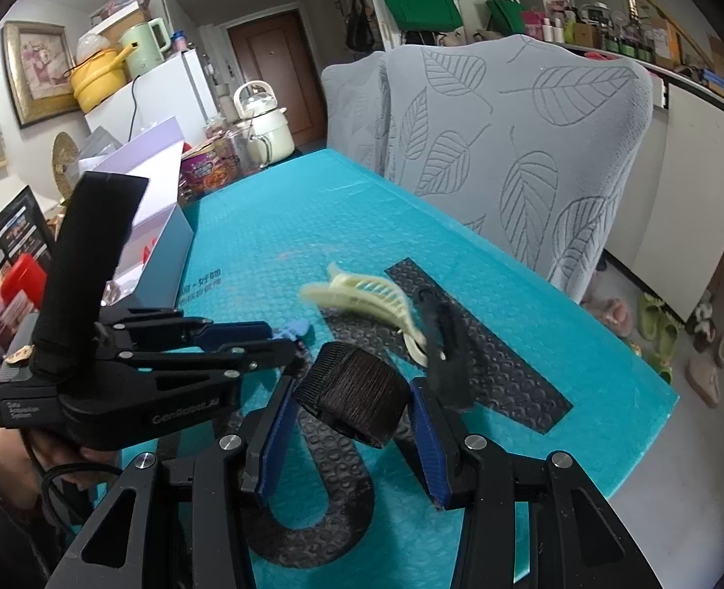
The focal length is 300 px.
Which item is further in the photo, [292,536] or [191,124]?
[191,124]

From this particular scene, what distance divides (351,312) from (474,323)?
0.087 meters

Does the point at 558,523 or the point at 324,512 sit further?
the point at 324,512

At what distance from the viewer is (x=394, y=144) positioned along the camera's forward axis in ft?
1.597

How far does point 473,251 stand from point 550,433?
151 millimetres

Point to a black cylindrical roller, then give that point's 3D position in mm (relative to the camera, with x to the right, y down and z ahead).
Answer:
(352, 393), at (-3, 32, 93)

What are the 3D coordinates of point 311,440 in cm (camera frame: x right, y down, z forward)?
(-2.8, 8.1, 15.1)

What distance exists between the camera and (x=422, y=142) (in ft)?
1.418

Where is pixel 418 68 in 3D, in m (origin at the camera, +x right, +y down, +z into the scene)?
(0.095, -0.371, 0.385)

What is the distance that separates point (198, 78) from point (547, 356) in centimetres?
124.4

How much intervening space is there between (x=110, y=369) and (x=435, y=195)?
1.448ft

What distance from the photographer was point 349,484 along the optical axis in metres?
0.130

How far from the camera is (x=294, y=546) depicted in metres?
0.107

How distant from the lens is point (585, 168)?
223 mm

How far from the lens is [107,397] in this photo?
7.3 cm

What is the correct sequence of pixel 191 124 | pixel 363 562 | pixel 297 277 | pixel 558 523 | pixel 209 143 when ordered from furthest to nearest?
1. pixel 191 124
2. pixel 209 143
3. pixel 297 277
4. pixel 363 562
5. pixel 558 523

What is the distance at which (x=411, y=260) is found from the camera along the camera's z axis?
0.242 meters

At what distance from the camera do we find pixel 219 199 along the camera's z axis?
0.443 m
